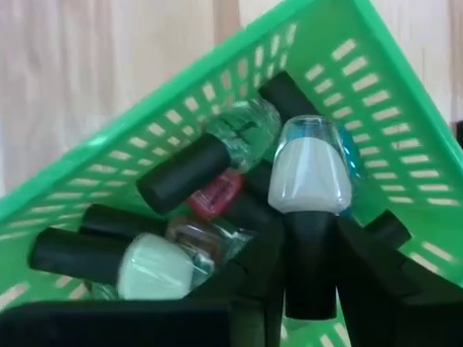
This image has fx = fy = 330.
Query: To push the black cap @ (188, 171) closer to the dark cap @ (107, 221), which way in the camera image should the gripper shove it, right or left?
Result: Left.
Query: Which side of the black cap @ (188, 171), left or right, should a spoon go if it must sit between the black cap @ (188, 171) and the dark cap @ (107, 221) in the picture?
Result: Left.
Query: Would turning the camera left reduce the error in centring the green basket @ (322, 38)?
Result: No.
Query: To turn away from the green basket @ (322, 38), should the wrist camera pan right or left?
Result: Left.
